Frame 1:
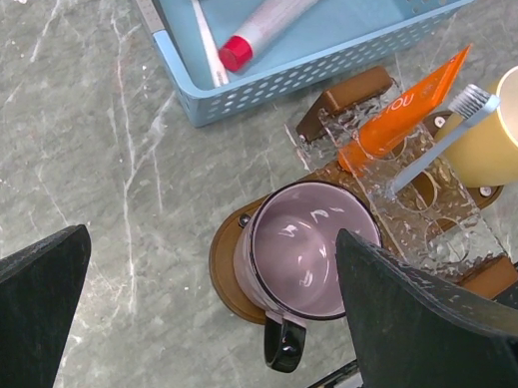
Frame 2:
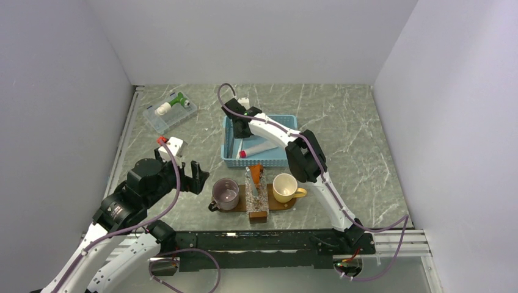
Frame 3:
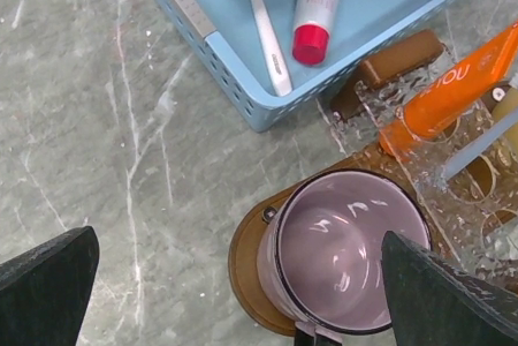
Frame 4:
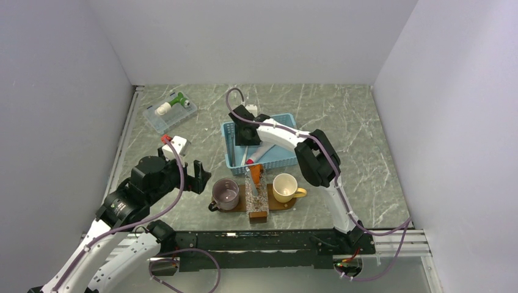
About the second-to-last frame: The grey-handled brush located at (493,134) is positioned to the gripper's right.
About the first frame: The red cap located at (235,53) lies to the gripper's right.
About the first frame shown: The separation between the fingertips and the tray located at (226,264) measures 20 centimetres.
